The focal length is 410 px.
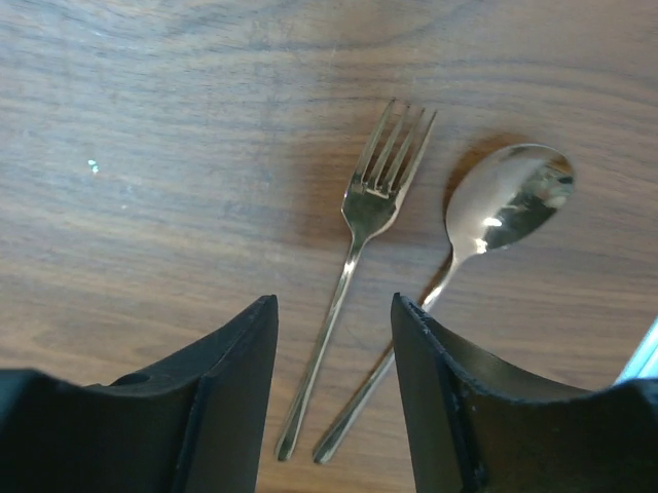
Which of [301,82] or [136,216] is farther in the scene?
[136,216]

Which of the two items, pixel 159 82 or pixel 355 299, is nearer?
pixel 159 82

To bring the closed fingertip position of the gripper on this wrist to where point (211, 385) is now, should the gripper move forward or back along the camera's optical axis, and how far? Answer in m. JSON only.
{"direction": "back", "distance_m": 0.078}

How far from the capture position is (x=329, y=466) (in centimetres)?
25.1

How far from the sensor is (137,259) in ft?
0.632

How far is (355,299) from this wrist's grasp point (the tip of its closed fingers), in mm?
49

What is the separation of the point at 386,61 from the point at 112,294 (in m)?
0.169

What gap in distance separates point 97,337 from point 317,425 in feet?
0.431

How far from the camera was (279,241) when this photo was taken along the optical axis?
185 millimetres

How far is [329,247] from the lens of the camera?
0.185m

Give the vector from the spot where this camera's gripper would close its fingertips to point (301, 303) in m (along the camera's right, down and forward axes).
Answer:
(-0.016, 0.007, 0.050)

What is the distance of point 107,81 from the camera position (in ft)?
0.519

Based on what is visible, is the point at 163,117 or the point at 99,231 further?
the point at 99,231

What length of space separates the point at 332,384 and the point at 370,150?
0.128m

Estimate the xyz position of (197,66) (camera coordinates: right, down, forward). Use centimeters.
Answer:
(-5.4, -7.2, 15.4)

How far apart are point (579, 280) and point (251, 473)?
0.538 feet

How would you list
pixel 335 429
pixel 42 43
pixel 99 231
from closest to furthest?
pixel 42 43 < pixel 99 231 < pixel 335 429

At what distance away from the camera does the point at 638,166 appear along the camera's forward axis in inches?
6.40

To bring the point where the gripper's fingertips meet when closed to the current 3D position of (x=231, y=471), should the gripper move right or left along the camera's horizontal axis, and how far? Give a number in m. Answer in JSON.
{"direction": "left", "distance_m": 0.021}

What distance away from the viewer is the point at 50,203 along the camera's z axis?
0.182 meters

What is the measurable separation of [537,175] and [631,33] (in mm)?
57

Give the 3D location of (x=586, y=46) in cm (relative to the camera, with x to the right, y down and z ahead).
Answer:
(9.1, -7.5, 14.5)

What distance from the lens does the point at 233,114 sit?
0.162 metres

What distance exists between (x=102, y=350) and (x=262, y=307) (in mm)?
146

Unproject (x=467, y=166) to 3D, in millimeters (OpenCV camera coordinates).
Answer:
(54, -36, 167)

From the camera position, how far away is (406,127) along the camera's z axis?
0.527 ft

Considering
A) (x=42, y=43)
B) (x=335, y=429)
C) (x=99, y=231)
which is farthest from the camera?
(x=335, y=429)
